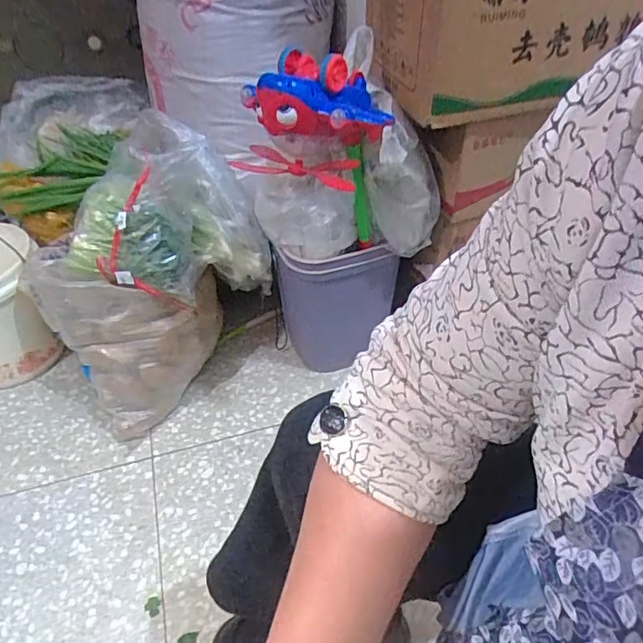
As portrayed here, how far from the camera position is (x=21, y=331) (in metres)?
1.112

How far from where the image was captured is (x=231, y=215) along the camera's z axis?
112.4cm

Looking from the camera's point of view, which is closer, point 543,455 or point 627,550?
point 627,550

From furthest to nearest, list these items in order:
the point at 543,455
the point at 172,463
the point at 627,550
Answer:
the point at 172,463, the point at 543,455, the point at 627,550

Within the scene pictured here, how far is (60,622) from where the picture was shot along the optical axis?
2.674 feet

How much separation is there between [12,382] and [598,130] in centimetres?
128.0

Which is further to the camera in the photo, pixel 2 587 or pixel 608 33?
pixel 2 587

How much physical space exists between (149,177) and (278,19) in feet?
1.253

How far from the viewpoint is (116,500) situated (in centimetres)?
96.8

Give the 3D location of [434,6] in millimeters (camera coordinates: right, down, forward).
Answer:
(144, -400, 682)

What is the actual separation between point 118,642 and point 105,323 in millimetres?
526

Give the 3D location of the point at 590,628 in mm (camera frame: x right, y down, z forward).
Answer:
(126, 144, 250)

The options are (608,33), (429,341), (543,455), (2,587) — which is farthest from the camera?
(2,587)

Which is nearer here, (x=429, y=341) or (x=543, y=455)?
(x=543, y=455)

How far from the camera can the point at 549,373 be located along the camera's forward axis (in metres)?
0.250

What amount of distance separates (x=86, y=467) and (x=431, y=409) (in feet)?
2.933

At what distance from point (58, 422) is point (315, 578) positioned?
982 mm

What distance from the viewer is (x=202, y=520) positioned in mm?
933

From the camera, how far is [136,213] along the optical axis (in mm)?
956

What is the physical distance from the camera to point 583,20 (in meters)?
0.726

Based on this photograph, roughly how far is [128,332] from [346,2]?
0.716 m

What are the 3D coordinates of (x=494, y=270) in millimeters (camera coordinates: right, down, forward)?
(91, -27, 283)

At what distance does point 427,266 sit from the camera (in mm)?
1042
